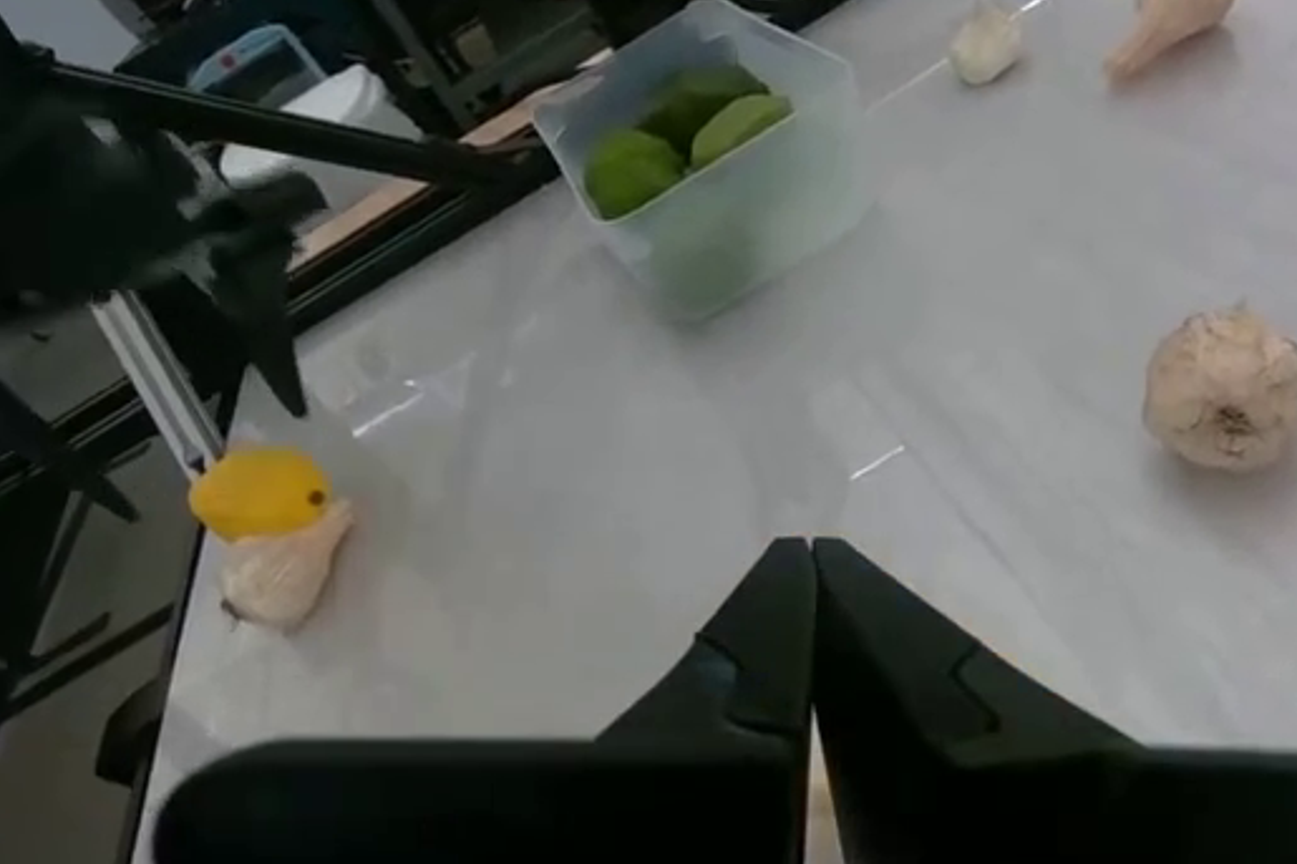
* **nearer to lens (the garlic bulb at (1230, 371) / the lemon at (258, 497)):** the garlic bulb
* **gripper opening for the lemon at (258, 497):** 0.058 metres
